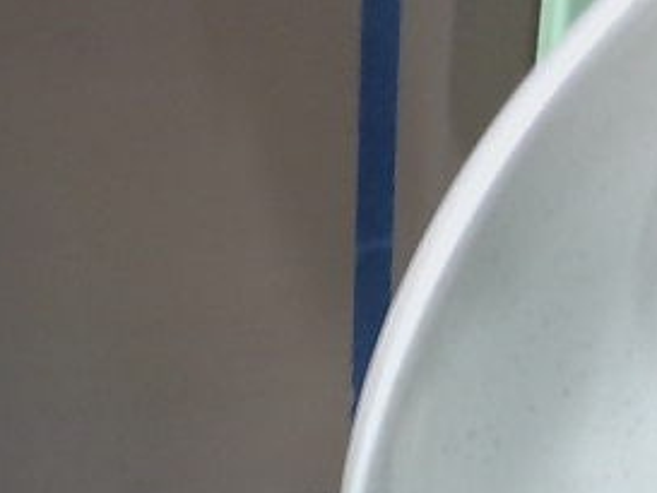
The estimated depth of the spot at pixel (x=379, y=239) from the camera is 26.4 cm.
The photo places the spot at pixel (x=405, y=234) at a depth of 26.7 cm.
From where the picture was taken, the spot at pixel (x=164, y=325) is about 24.5 cm away.
